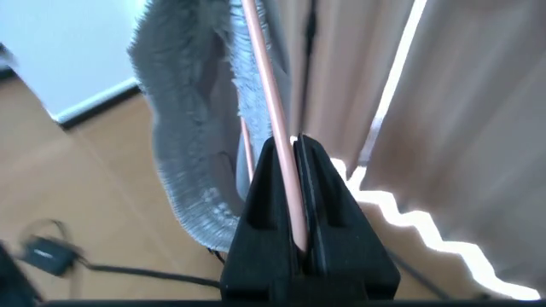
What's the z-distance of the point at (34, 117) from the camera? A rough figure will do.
It's 164 cm away.
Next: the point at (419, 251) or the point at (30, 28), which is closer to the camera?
The point at (419, 251) is the nearer one.
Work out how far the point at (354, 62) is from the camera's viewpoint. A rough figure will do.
The point at (354, 62) sits about 82 cm away.
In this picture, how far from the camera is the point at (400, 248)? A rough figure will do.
103 cm or so.
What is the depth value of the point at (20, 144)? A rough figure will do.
About 153 cm.
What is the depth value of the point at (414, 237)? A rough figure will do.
Its depth is about 105 cm.
